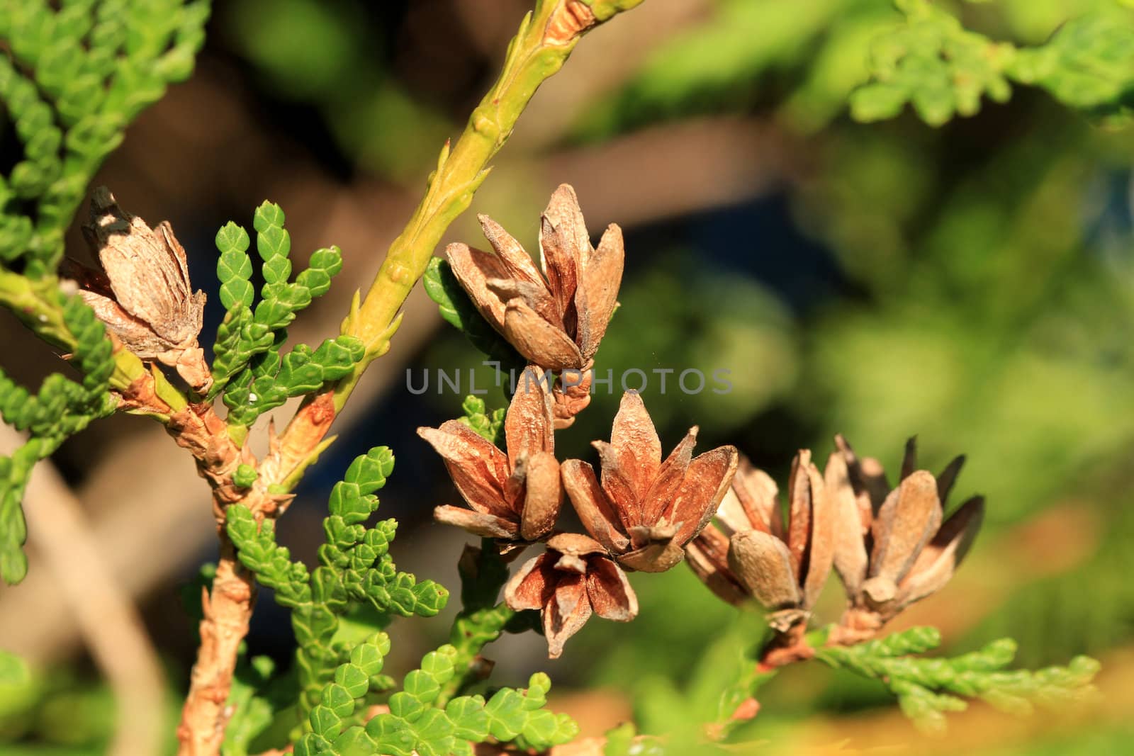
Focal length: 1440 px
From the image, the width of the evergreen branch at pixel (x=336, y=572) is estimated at 13 mm.
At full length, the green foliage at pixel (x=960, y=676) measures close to 17 mm.
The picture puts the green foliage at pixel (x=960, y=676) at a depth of 90 mm.
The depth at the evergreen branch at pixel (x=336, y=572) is 84 mm.
